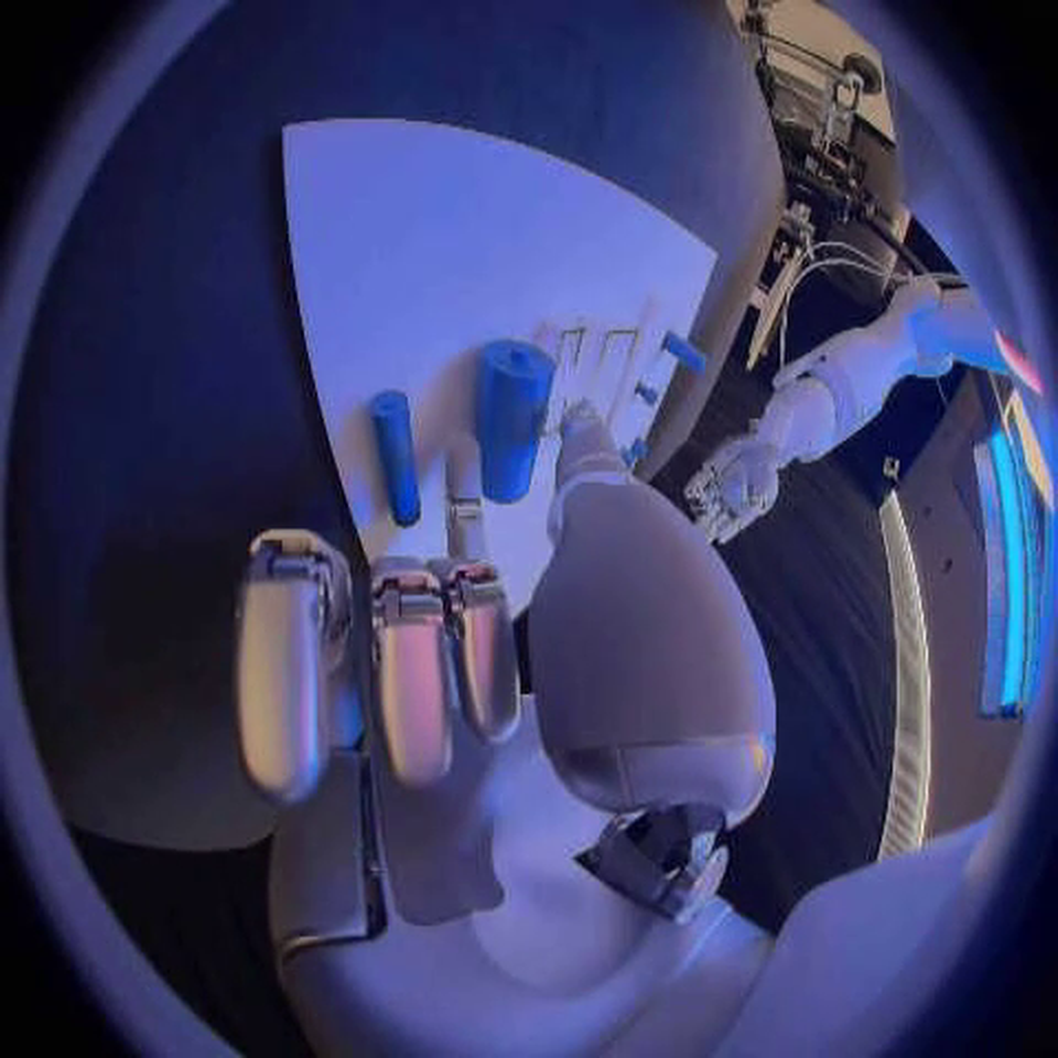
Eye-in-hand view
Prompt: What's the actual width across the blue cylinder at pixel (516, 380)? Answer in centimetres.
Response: 2.8

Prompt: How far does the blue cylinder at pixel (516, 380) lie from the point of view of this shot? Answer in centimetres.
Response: 11.2

